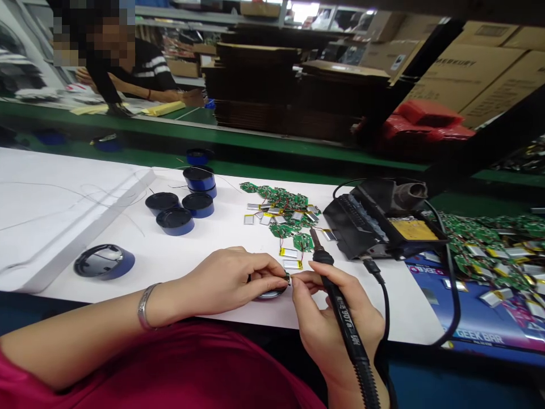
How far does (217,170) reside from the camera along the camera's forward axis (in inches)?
21.98

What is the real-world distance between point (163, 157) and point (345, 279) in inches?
26.65

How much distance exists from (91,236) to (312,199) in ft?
1.464

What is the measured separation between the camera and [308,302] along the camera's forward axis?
186 mm

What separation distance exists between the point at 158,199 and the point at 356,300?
35.4 cm

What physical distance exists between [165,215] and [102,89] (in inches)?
30.47

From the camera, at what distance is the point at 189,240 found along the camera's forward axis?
31.1cm

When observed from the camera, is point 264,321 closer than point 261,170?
Yes

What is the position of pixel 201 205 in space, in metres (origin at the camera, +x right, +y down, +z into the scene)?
(-0.141, 0.001, 0.338)

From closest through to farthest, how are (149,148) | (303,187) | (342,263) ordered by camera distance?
1. (342,263)
2. (303,187)
3. (149,148)

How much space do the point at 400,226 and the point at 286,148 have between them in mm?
539

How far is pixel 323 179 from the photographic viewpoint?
678 mm

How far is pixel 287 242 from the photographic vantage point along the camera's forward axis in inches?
13.45

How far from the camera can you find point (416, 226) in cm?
29.3

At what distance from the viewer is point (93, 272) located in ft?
0.695

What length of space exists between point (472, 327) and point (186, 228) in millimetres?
475

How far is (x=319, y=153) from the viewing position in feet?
2.279

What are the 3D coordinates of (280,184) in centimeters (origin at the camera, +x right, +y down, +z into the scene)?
(1.7, -6.6, 44.7)

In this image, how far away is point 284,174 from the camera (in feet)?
2.127

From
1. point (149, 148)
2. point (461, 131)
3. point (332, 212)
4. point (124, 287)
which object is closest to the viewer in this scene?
point (124, 287)

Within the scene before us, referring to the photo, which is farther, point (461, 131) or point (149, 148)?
point (461, 131)

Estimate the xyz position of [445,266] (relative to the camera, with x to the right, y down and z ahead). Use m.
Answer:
(0.305, 0.147, 0.358)

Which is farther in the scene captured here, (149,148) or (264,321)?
(149,148)
